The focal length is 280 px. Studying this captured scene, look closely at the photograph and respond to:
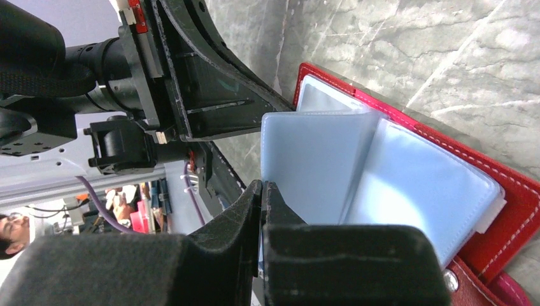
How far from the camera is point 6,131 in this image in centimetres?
22.4

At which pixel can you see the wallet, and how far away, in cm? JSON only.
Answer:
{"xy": [497, 223], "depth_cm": 11.2}

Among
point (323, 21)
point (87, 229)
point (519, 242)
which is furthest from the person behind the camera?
point (87, 229)

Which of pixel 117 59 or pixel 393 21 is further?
pixel 117 59

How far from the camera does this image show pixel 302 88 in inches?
7.91

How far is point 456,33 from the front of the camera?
117mm

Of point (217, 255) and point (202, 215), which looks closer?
point (217, 255)

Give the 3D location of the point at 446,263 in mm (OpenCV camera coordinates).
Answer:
(78, 51, 124)

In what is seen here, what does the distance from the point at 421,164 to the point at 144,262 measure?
0.13m

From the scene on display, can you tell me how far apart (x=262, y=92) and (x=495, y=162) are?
14.1 centimetres

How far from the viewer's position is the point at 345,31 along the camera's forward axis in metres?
0.17

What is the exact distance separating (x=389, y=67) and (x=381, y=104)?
19mm

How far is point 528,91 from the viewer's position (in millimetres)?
100

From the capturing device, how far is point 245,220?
0.09 metres

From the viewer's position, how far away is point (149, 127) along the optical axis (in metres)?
0.20

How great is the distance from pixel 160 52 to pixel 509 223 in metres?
0.21

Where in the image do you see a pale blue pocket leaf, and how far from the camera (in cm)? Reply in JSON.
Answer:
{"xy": [312, 159], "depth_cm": 14.5}

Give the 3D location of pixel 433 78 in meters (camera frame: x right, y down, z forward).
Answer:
(0.074, -0.034, 0.128)

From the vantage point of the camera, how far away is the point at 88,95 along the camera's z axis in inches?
8.42
